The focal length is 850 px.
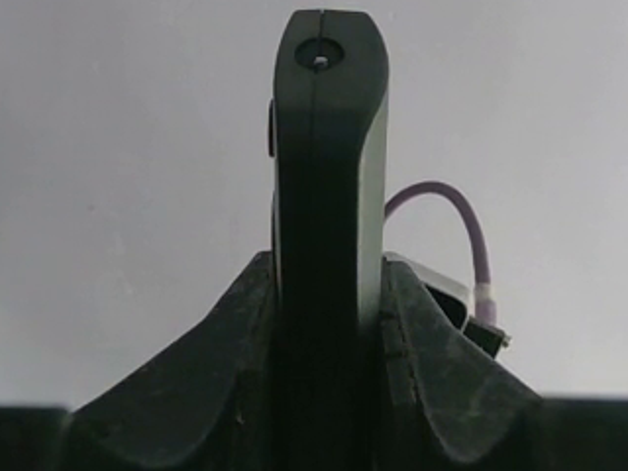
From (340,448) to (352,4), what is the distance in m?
0.688

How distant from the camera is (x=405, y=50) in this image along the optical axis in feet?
2.529

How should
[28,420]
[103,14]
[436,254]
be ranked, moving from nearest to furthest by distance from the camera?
[28,420]
[103,14]
[436,254]

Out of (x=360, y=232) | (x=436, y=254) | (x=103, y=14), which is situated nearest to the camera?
(x=360, y=232)

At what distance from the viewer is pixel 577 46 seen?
0.791 metres

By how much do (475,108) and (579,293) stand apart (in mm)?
226

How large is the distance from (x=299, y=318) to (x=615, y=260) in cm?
82.1

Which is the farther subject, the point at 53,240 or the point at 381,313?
the point at 53,240

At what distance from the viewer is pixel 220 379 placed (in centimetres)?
8.7

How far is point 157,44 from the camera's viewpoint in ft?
2.429

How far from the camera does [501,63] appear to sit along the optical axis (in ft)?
2.579

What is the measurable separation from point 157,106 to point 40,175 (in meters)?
0.121

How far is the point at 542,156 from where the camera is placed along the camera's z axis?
2.684 feet

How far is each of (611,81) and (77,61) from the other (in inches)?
19.71

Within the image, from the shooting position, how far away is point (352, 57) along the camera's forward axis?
0.323 feet

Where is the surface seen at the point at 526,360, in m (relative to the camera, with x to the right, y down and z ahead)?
(0.220, 0.127, 0.879)

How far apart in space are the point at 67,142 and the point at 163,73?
0.344ft

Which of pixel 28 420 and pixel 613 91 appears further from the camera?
pixel 613 91

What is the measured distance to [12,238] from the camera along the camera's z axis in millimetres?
772

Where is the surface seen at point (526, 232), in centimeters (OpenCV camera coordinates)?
(21.2, -0.4, 83.9)

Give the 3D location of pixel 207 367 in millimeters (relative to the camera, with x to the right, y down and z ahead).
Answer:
(-11, 14, 90)

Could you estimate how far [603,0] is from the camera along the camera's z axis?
78.2cm
